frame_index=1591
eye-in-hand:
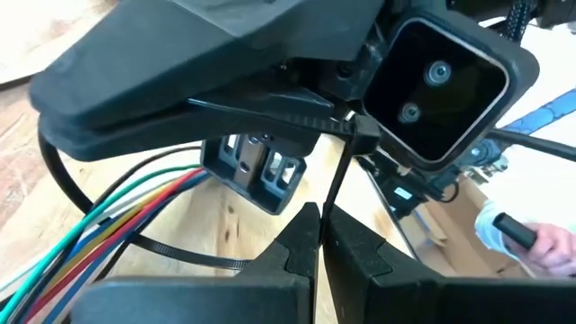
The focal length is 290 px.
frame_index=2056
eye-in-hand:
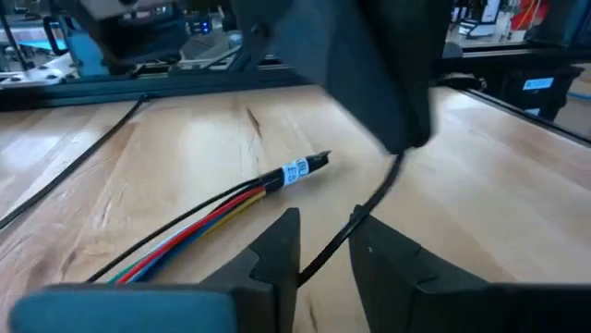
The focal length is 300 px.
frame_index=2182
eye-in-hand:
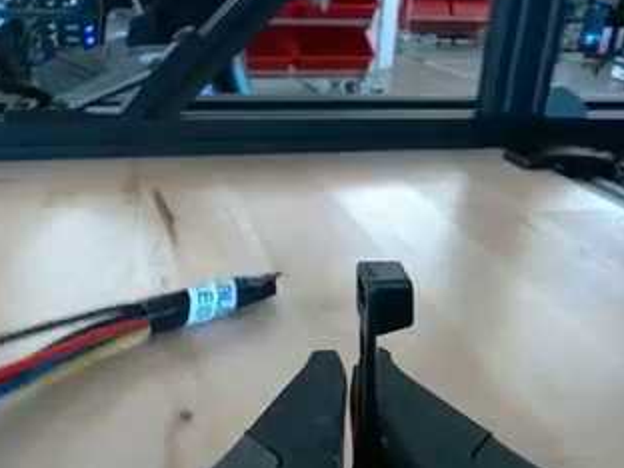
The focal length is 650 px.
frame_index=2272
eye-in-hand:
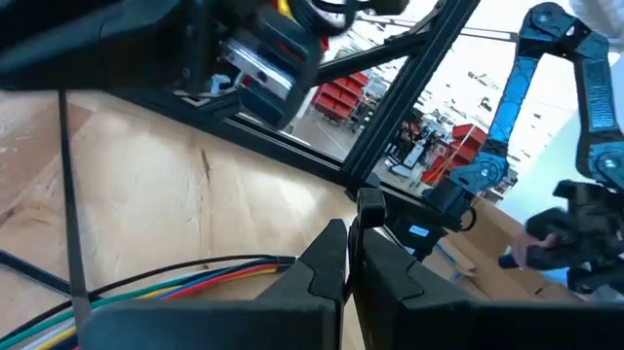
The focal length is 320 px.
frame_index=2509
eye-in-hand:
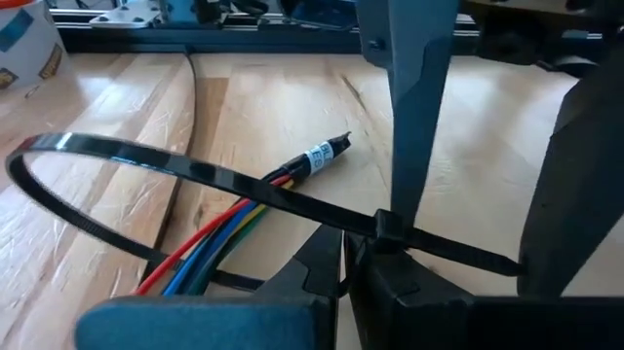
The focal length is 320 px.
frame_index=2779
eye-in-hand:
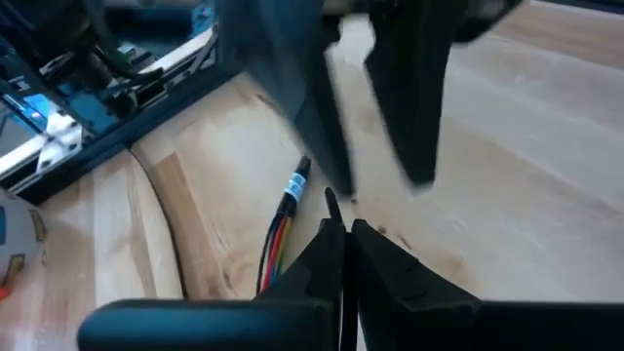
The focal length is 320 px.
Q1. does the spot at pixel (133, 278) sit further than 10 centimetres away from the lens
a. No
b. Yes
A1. b. Yes

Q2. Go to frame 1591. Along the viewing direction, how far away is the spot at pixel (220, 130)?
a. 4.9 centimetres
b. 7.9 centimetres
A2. b. 7.9 centimetres

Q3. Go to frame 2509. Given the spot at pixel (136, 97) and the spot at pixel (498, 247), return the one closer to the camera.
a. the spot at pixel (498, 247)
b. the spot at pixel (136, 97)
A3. a. the spot at pixel (498, 247)

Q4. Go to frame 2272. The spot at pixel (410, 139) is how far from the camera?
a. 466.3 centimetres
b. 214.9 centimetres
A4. a. 466.3 centimetres

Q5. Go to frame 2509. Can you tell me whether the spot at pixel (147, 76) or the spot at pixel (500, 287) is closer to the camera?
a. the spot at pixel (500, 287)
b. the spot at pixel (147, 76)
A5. a. the spot at pixel (500, 287)

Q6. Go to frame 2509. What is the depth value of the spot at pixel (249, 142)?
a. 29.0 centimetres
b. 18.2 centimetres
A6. b. 18.2 centimetres

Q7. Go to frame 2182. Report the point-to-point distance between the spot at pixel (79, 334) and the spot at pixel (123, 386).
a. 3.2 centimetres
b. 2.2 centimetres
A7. b. 2.2 centimetres

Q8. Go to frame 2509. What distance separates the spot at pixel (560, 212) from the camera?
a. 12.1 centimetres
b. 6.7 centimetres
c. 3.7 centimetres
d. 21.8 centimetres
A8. b. 6.7 centimetres

